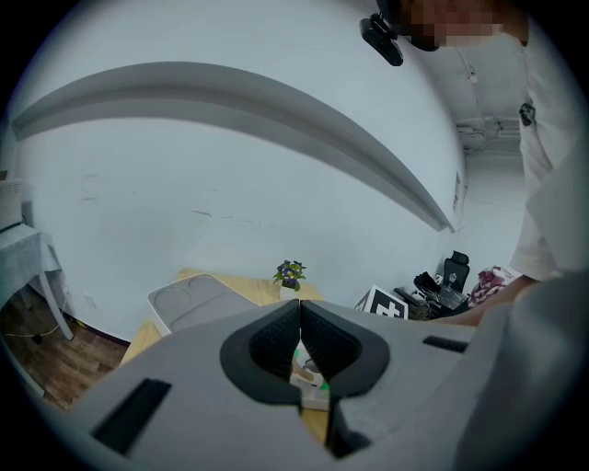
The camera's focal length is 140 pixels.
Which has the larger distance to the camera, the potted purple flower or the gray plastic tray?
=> The potted purple flower.
